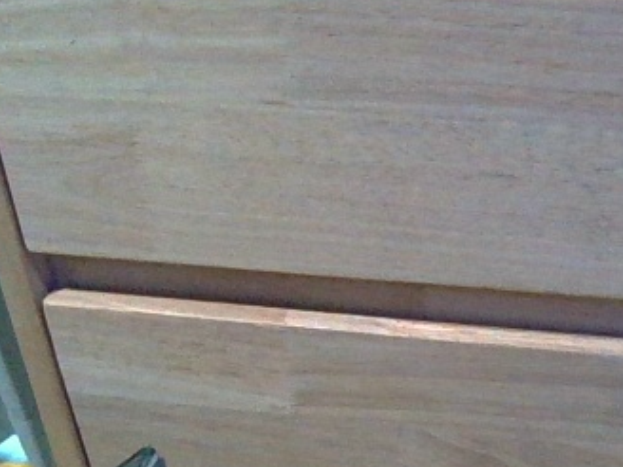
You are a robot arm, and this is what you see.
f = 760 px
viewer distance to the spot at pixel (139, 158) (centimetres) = 36
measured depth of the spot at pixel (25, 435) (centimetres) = 104
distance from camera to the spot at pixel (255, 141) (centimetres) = 34
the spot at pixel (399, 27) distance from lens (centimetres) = 31
